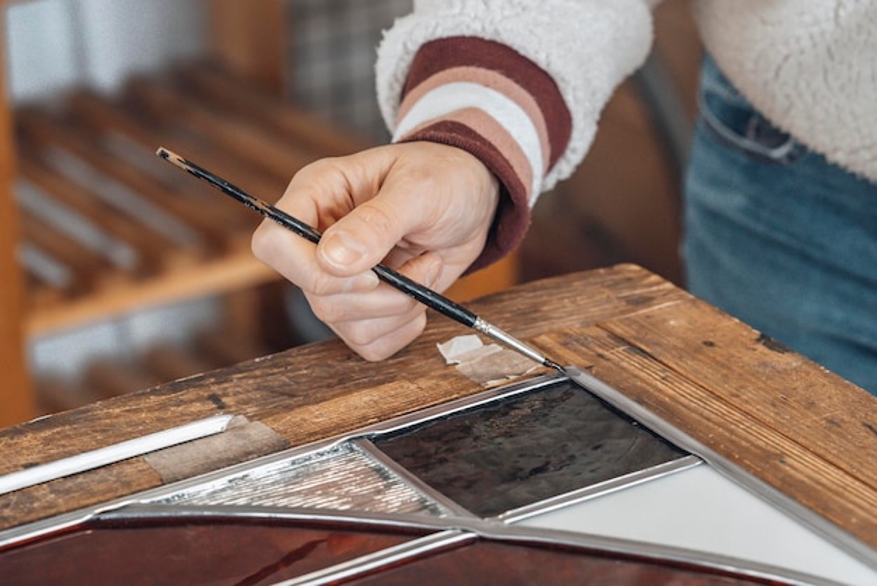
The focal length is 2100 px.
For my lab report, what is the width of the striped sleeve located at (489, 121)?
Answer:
~3.2 inches
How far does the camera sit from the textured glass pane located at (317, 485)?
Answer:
~27.0 inches
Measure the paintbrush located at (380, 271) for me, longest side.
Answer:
~6.7 inches
